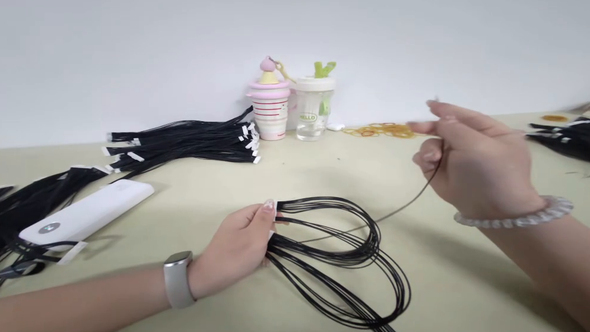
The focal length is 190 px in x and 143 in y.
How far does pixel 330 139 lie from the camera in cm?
55.2

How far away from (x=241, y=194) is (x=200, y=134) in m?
0.284

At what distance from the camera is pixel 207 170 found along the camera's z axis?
15.02 inches

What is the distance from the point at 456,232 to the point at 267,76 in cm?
49.7

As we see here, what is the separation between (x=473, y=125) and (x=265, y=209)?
0.711ft

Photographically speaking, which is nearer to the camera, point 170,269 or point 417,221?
point 170,269

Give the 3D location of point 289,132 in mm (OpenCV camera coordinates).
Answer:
(-17, -125, 572)

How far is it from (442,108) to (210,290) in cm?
30.4

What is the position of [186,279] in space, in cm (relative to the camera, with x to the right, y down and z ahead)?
(-8.9, 12.4, 14.1)

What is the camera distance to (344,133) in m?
0.592

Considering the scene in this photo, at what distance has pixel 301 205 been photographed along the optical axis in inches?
8.74

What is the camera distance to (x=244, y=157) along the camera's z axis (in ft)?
1.419

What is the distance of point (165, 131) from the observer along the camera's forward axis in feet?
1.618

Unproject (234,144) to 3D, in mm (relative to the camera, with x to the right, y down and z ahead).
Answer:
(-145, -67, 457)

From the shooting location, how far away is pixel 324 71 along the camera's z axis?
1.486 ft

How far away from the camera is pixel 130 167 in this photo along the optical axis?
382 millimetres

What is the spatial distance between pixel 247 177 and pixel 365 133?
15.74 inches

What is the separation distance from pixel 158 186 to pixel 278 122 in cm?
32.8

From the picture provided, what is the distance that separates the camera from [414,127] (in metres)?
0.208
